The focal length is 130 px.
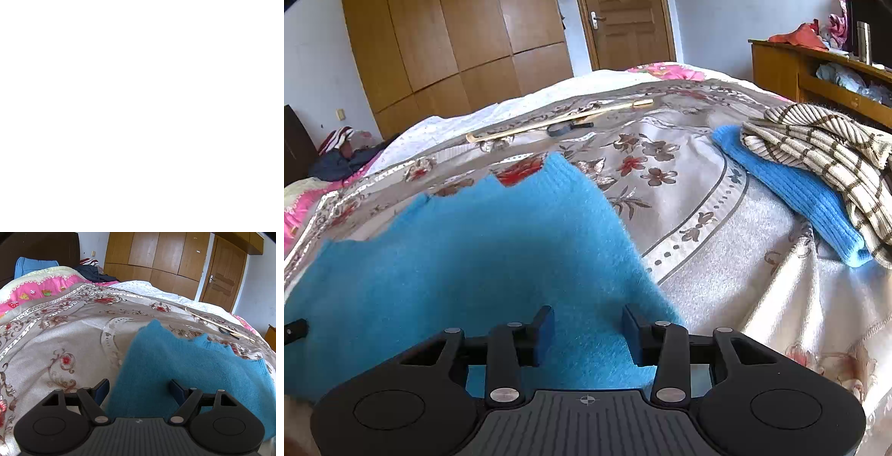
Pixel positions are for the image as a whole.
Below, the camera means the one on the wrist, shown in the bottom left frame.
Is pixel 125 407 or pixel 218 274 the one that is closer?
pixel 125 407

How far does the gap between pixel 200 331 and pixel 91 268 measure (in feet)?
3.20

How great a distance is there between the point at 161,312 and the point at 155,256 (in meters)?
1.78

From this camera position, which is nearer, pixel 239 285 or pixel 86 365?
pixel 86 365

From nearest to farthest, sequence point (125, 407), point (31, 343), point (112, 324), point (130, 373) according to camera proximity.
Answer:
1. point (125, 407)
2. point (130, 373)
3. point (31, 343)
4. point (112, 324)

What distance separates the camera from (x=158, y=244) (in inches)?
60.41

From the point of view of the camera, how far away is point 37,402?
123 mm

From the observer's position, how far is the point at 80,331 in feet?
0.89

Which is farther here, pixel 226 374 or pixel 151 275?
pixel 151 275

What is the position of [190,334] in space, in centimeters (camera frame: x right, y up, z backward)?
(16.6, 5.3, -38.5)

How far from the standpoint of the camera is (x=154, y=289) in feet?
3.25

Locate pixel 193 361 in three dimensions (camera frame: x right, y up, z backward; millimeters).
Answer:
(88, -16, -193)

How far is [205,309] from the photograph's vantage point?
0.86 metres

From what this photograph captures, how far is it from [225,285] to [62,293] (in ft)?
10.04

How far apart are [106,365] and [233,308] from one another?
3.36 meters

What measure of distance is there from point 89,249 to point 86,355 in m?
1.84

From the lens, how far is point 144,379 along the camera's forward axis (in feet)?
0.50

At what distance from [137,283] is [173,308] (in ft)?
1.63

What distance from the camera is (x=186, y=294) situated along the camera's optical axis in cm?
199.5

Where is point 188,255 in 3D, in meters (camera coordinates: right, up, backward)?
(0.827, 1.582, -1.565)

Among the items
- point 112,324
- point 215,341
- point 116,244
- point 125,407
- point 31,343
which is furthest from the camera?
point 116,244

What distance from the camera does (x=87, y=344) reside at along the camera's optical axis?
9.68 inches

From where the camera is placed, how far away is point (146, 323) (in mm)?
364
